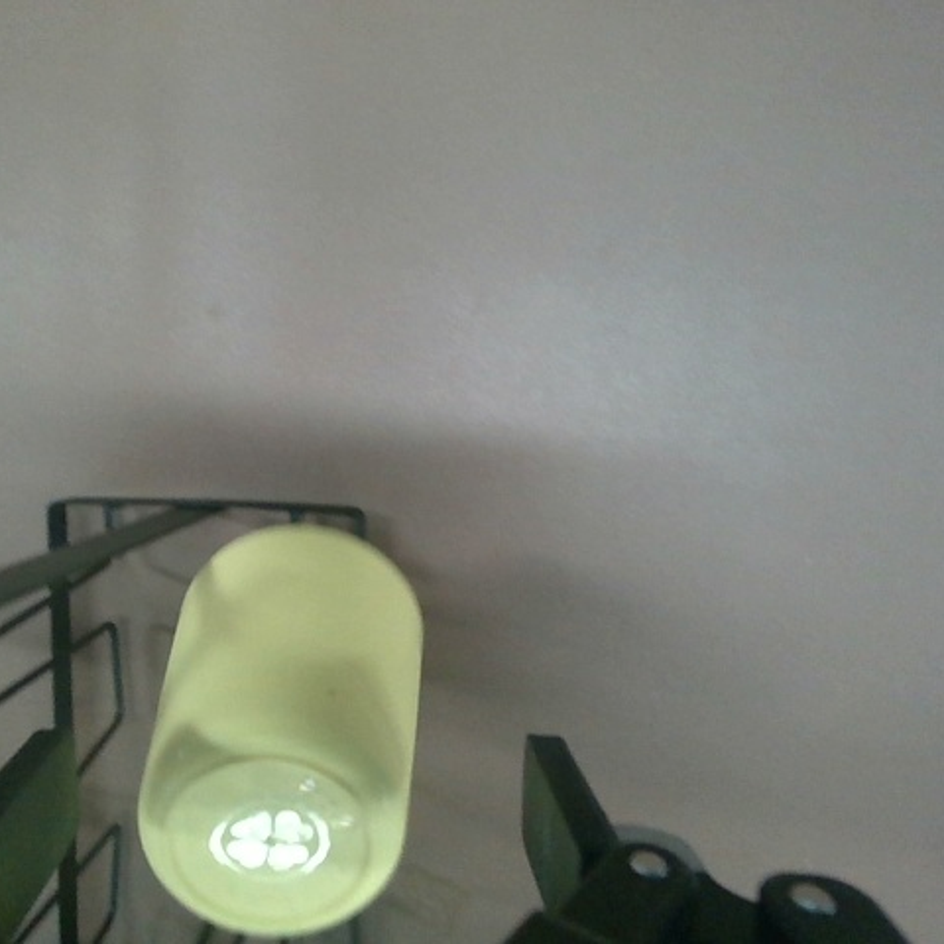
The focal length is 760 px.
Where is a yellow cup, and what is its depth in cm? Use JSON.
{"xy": [284, 728], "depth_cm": 15.6}
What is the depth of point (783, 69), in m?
0.27
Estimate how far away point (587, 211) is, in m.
0.28
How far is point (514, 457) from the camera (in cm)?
29.4
